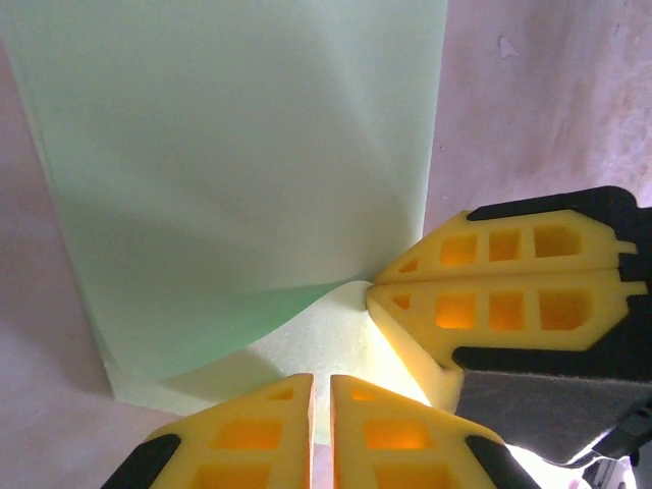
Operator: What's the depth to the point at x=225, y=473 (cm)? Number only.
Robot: 5.9
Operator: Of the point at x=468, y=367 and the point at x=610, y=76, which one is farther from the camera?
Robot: point at x=610, y=76
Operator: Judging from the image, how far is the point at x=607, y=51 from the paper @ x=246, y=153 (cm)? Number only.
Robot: 21.4
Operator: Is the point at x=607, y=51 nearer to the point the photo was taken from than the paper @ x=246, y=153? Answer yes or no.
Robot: no
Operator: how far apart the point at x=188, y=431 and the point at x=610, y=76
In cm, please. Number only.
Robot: 26.2
